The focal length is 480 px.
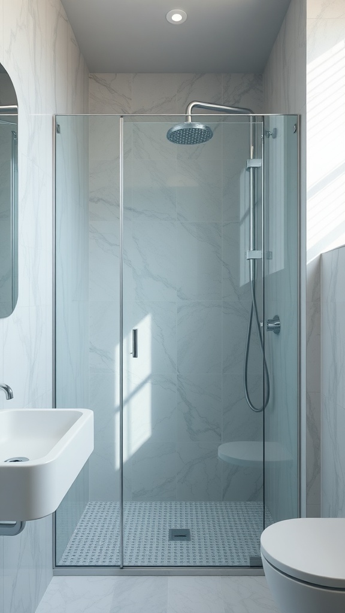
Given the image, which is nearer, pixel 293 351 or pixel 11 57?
pixel 11 57

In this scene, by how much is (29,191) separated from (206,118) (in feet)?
3.18

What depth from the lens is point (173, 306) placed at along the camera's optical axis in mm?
2260

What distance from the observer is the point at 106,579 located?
219cm

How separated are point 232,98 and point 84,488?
99.5 inches

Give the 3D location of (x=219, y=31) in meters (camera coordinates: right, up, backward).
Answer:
(0.26, 1.53, -2.64)

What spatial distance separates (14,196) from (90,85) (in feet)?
5.91

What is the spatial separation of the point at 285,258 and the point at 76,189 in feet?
3.47

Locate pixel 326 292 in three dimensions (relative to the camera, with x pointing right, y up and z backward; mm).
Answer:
(663, 61, -2051)

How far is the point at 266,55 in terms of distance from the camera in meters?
2.91

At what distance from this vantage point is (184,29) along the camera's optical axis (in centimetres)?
262

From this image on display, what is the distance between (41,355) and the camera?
2.07 meters

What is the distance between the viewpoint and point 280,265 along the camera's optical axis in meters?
2.29

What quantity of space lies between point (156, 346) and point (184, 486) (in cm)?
68

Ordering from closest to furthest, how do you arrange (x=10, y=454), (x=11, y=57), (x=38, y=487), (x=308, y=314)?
(x=38, y=487) < (x=10, y=454) < (x=11, y=57) < (x=308, y=314)

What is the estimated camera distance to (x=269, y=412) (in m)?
2.28

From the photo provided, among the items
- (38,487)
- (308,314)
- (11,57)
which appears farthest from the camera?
(308,314)

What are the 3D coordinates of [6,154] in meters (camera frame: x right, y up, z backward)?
(-0.56, 0.51, -1.61)

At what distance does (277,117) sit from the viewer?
2266mm

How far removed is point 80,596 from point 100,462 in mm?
555

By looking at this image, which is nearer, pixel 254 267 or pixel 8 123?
pixel 8 123

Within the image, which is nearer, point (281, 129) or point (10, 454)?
point (10, 454)

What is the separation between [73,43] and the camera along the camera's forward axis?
269cm
